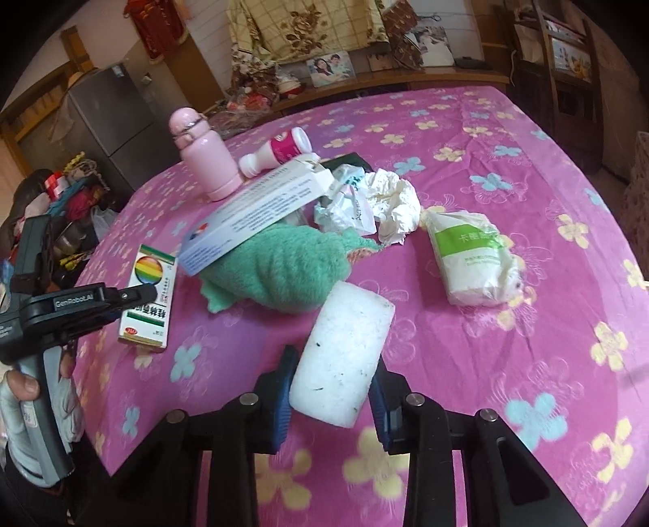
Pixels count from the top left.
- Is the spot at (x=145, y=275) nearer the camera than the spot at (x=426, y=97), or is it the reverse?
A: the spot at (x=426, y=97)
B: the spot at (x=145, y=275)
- B
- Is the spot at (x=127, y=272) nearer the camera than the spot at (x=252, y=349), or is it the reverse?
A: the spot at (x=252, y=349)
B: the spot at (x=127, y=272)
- A
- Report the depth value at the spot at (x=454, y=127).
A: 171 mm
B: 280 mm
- B
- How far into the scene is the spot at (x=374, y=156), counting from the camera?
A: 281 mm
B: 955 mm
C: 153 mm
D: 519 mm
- A
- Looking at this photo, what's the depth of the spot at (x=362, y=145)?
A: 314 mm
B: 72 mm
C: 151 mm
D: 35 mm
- A
